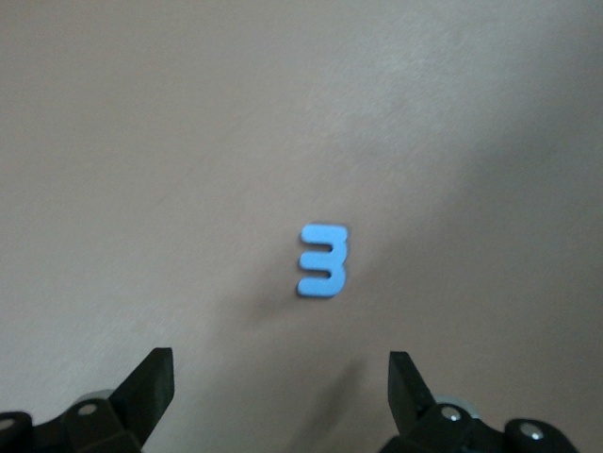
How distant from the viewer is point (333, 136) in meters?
0.201

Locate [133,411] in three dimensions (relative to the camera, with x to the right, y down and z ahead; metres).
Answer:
(-0.055, 0.058, 0.116)

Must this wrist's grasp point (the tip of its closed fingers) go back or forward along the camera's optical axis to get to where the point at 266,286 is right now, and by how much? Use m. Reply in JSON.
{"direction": "forward", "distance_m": 0.033}

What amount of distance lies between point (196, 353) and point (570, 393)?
0.204 metres

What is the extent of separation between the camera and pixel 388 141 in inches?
7.94

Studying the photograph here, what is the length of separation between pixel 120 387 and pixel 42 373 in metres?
0.116

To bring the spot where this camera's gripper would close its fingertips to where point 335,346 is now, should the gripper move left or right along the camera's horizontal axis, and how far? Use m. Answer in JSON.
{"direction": "right", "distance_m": 0.027}

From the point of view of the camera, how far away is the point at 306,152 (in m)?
0.201

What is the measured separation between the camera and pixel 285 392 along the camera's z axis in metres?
0.195

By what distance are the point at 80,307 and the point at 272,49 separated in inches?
6.94

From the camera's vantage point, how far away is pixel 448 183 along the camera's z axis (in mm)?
201

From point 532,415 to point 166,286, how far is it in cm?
21.0

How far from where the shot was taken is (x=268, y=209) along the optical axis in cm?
19.9

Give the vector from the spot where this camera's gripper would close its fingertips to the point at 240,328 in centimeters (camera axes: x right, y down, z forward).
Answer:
(-2.4, -0.9, 3.2)

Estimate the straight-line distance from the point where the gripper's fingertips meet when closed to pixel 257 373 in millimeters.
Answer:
37

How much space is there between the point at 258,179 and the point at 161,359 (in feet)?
0.337

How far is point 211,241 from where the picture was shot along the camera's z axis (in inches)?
7.81

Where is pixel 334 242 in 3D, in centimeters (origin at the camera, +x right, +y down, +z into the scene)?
(1.5, 0.6, 19.1)

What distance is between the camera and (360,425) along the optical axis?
19.4 centimetres

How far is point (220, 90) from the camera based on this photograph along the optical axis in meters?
0.202

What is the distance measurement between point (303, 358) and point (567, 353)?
0.144 m

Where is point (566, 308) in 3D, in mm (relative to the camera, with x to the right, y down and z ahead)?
(144, 43, 199)
